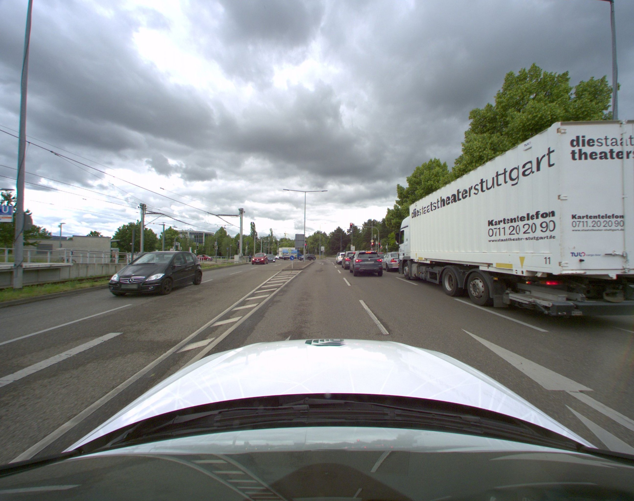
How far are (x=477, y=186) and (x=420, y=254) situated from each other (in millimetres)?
4385

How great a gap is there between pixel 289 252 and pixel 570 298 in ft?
197

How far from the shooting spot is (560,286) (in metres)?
4.90

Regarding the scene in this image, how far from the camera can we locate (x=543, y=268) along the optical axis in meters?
4.39

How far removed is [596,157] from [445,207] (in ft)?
13.0

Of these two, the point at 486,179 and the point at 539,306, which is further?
the point at 486,179

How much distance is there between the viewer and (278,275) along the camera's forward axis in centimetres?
1524

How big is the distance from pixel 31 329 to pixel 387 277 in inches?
503

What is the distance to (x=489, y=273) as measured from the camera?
6.13 metres

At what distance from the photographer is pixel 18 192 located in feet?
26.8

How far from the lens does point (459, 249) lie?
719cm

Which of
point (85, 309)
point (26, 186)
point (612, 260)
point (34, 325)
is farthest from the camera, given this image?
point (26, 186)

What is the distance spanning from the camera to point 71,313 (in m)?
6.01

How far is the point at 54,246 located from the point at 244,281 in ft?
116

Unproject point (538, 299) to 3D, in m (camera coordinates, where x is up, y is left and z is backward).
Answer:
(-0.97, -4.22, -4.62)

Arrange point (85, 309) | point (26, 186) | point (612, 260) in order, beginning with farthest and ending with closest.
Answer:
point (26, 186), point (85, 309), point (612, 260)

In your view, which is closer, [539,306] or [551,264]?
[551,264]

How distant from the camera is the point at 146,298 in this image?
8.15 m

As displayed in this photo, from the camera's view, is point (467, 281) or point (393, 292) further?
point (393, 292)

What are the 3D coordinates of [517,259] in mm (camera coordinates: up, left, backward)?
(-223, -4114, -4972)

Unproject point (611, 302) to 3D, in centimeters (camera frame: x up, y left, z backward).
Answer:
(-96, -521, -427)

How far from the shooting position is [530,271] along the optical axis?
477cm

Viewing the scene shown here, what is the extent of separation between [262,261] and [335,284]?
23.0 meters
